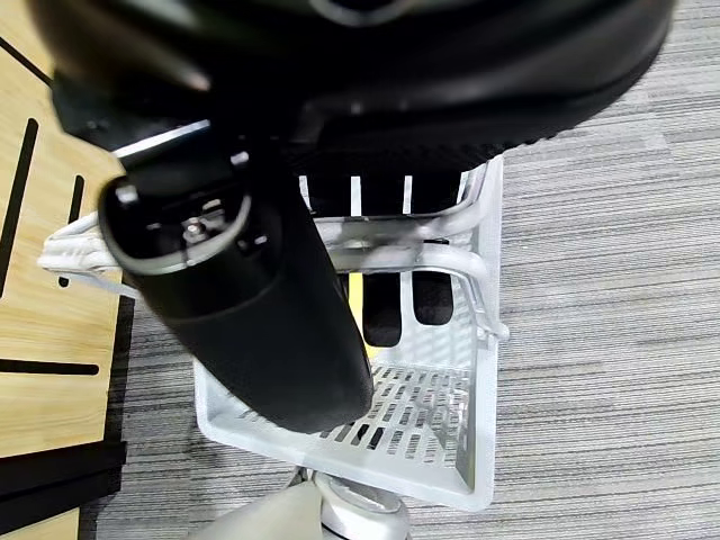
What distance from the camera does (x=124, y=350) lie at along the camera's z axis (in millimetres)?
691

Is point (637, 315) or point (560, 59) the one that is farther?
point (637, 315)

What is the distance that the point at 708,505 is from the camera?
1.655 feet

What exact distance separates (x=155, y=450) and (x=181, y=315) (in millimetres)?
733

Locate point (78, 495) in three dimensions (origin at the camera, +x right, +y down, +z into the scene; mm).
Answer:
(-434, 331, 519)

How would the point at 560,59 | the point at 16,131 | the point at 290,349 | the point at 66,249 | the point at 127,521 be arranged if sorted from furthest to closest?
1. the point at 127,521
2. the point at 16,131
3. the point at 66,249
4. the point at 290,349
5. the point at 560,59

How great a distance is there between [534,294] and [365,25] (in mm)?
672

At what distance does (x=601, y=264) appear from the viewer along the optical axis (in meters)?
0.629

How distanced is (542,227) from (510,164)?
0.154 meters

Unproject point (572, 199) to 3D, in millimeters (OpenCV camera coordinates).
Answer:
(423, -163, 673)

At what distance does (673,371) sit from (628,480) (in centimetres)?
19.6

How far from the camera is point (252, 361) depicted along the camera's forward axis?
0.238 ft

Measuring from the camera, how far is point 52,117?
1.821 feet

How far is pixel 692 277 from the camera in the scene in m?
0.603

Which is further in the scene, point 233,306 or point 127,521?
point 127,521

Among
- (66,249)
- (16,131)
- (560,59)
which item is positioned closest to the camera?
(560,59)

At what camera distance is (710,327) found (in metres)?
0.575

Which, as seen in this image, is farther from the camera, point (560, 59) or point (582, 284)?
point (582, 284)

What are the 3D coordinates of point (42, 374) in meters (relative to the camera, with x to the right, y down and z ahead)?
(-0.457, 0.134, 0.487)

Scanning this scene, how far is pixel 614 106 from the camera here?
72.1 centimetres

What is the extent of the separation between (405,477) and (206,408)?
195mm

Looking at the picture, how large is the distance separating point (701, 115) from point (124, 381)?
129.8 centimetres

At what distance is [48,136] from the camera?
54.5cm
